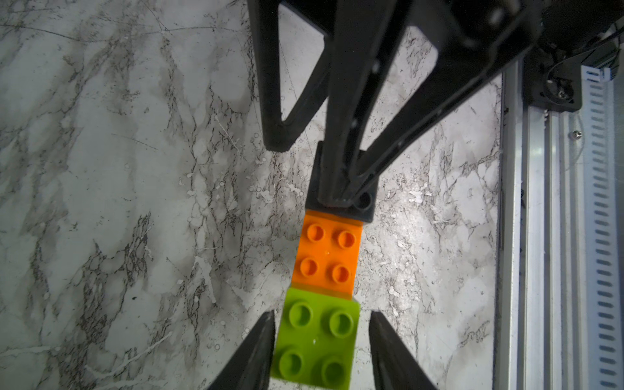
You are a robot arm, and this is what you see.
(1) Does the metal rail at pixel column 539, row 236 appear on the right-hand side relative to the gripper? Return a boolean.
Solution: true
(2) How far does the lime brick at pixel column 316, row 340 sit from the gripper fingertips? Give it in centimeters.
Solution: 1.5cm
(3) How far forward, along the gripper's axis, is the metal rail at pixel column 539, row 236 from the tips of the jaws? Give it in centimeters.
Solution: 14.3cm
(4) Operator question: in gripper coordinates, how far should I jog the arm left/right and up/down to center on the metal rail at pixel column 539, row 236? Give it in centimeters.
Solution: right 25.5cm; down 6.2cm
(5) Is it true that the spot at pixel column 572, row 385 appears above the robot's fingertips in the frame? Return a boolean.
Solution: false
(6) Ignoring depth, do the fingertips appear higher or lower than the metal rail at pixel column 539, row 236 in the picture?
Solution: lower
